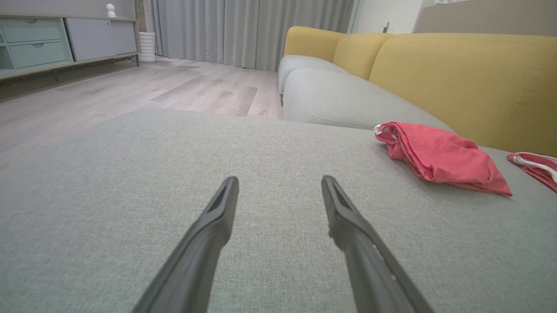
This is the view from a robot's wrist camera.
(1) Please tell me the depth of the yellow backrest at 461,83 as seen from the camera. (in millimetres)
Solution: Approximately 769mm
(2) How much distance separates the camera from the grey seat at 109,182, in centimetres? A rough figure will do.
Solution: Approximately 22cm
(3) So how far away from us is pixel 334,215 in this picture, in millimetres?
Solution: Approximately 87mm
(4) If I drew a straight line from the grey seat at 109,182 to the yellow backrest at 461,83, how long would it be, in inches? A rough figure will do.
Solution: Approximately 42in
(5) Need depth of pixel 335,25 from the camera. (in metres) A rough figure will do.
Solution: Approximately 3.15m
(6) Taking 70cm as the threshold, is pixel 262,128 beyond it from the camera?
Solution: No
